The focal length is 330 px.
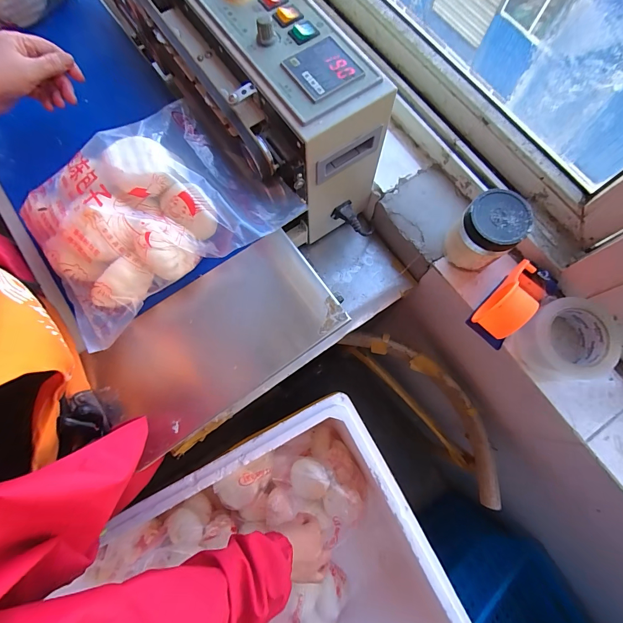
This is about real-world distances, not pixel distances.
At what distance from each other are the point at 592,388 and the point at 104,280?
0.67m

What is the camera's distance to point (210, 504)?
70.4cm

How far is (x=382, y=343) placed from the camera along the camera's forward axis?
0.66 m

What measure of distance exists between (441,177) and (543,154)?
145mm

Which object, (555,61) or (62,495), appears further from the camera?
(555,61)

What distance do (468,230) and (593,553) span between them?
31.14 inches

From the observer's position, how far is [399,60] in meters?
0.61

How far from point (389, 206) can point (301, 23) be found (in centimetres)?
27.7

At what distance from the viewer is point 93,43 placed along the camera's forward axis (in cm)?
60.1

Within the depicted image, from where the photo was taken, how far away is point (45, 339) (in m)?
0.25

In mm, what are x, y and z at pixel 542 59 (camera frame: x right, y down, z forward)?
(298, -325, 427)

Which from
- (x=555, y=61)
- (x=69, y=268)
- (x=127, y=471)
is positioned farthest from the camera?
(x=555, y=61)

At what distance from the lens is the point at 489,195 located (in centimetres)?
44.8

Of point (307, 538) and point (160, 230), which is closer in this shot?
point (160, 230)

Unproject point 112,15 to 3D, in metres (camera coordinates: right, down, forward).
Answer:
(-0.349, -0.518, 0.578)

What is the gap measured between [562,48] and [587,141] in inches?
4.68

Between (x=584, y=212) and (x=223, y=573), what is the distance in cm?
67.1

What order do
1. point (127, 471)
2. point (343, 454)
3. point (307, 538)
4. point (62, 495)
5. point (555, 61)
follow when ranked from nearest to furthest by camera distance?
point (62, 495) < point (127, 471) < point (555, 61) < point (307, 538) < point (343, 454)

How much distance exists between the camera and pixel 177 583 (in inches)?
13.42

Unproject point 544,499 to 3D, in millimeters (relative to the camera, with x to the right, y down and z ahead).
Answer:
(506, 408, 719)

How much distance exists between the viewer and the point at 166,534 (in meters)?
0.65

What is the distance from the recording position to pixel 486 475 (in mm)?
606
